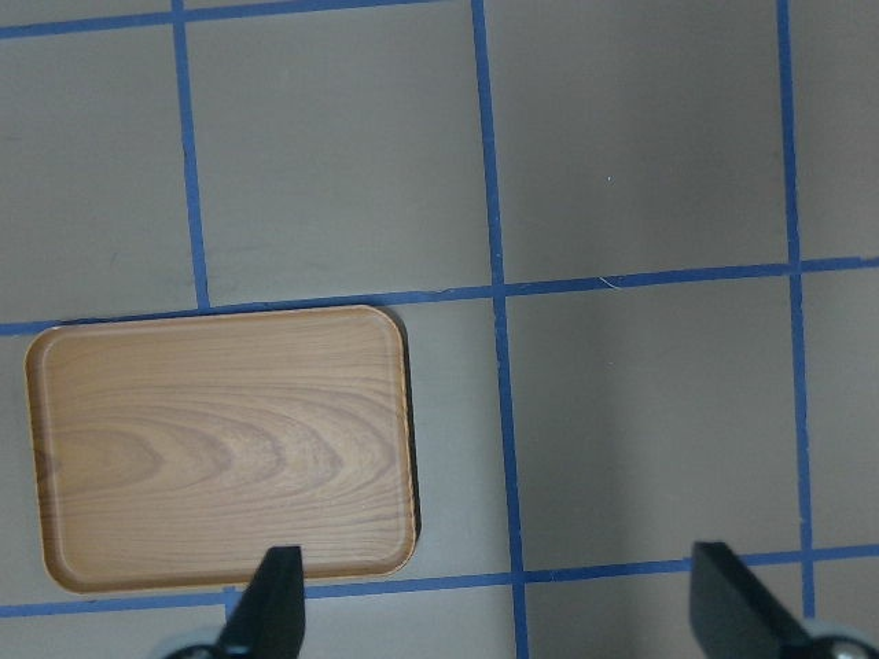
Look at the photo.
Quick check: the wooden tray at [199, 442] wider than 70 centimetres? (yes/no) No
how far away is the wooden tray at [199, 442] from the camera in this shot The range from the camera to the wooden tray at [199, 442] is 0.530 metres.
